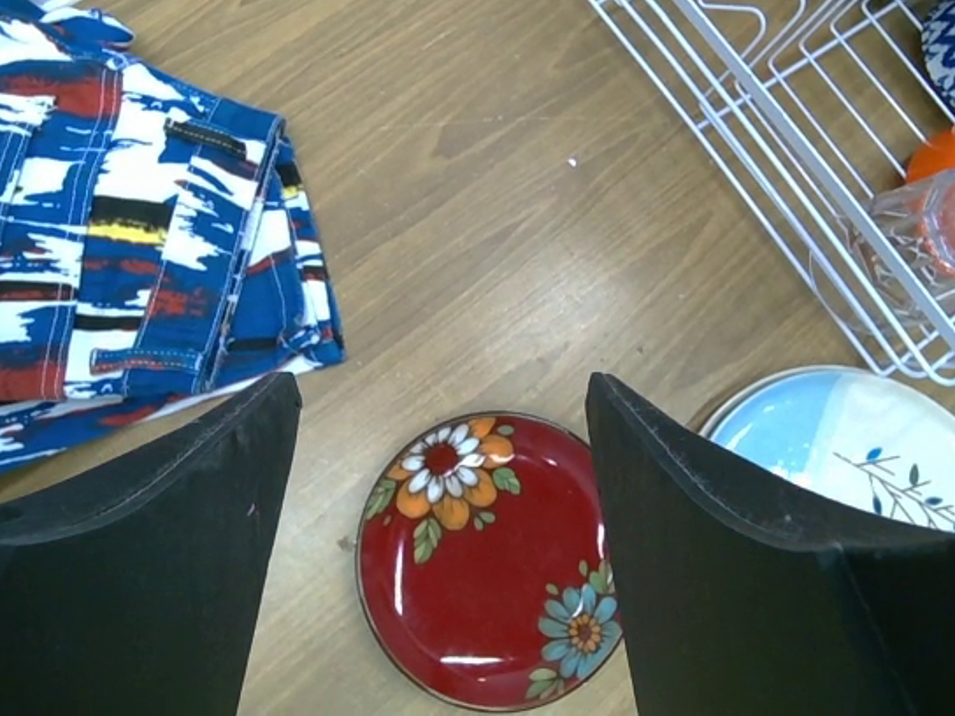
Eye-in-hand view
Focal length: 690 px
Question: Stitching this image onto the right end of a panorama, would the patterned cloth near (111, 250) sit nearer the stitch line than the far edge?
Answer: Yes.

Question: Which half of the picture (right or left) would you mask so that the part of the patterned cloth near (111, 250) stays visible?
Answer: Right.

